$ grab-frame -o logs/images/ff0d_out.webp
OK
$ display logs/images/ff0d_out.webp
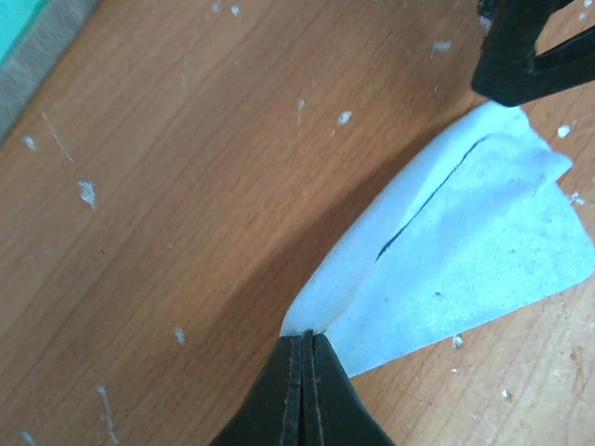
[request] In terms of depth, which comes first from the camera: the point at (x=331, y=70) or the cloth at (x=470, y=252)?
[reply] The cloth at (x=470, y=252)
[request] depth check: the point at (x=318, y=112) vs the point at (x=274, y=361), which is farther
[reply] The point at (x=318, y=112)
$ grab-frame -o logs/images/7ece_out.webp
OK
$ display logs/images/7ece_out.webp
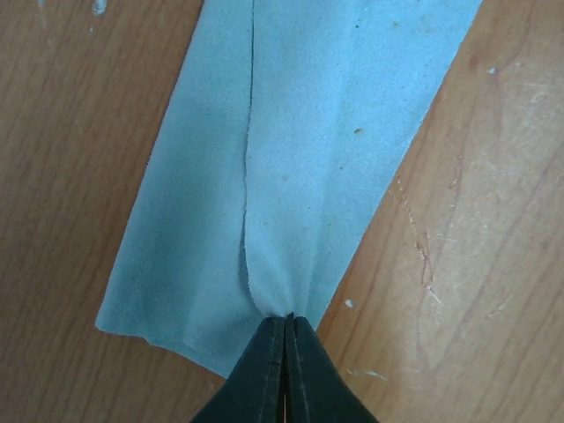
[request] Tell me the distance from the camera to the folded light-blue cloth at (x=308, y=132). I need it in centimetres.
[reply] ~9.3 cm
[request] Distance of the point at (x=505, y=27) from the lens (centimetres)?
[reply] ~9.0 cm
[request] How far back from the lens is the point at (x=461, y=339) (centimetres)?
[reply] ~9.6 cm
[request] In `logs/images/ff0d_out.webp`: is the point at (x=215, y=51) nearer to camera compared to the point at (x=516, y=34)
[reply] No
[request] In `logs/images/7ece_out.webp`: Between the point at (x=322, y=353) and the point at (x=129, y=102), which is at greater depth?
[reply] The point at (x=129, y=102)
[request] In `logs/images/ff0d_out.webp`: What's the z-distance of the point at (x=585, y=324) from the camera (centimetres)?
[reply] ~12.3 cm
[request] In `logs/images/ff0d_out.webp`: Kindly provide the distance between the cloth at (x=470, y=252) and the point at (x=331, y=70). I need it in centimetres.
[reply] ~8.9 cm
